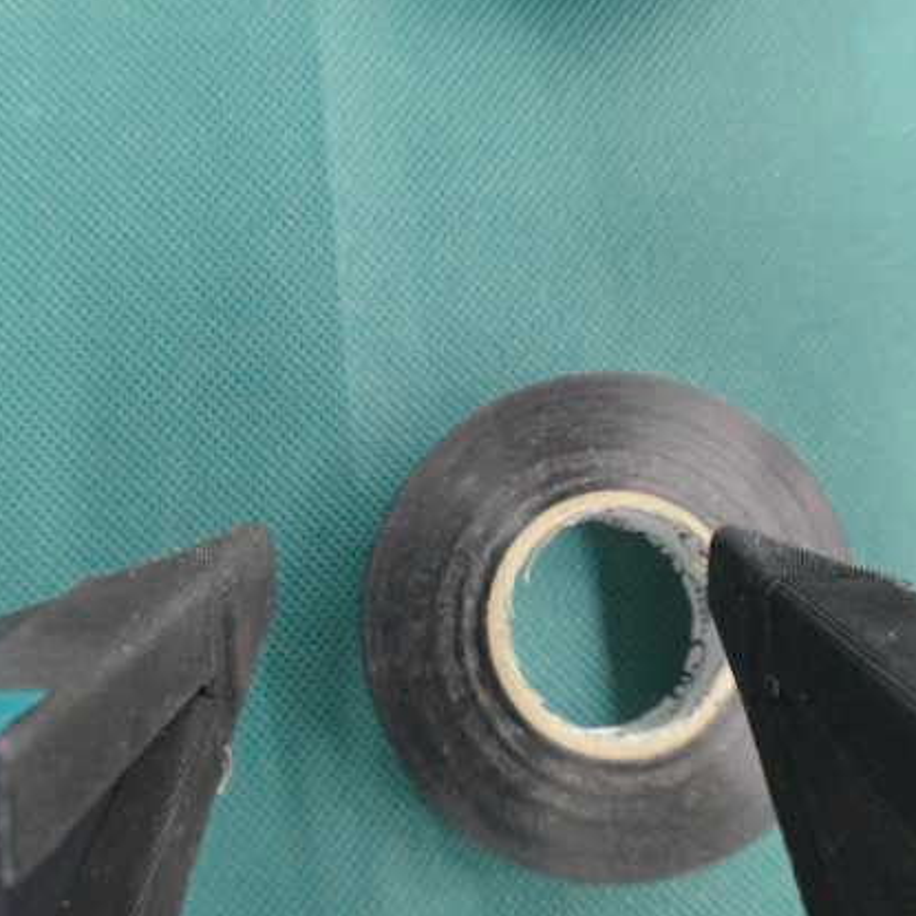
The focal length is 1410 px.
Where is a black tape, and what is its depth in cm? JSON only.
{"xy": [652, 797], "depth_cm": 19.2}
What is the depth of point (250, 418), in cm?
21.0
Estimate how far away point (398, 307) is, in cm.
21.5
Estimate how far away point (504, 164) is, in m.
0.221
